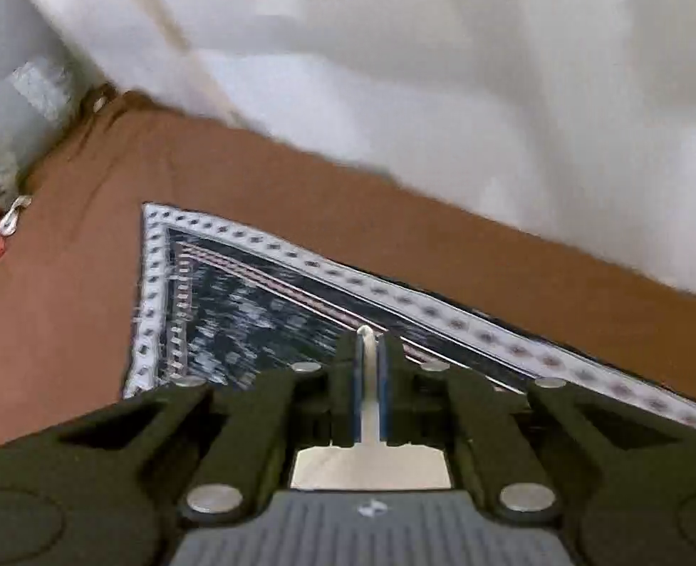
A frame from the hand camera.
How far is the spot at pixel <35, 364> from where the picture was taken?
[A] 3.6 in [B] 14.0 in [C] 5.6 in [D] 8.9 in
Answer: [B] 14.0 in
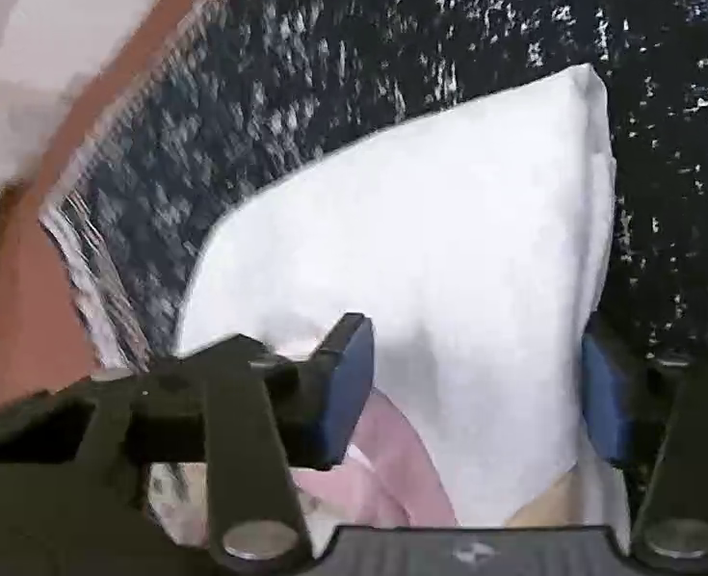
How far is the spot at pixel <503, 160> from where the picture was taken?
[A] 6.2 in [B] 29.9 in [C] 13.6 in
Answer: [A] 6.2 in
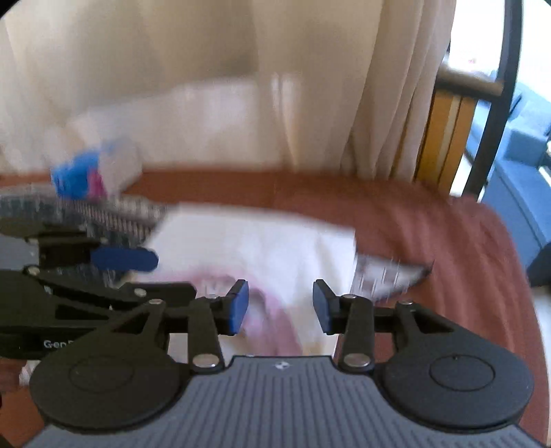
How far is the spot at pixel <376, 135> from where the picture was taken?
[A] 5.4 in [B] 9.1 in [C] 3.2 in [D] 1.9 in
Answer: [B] 9.1 in
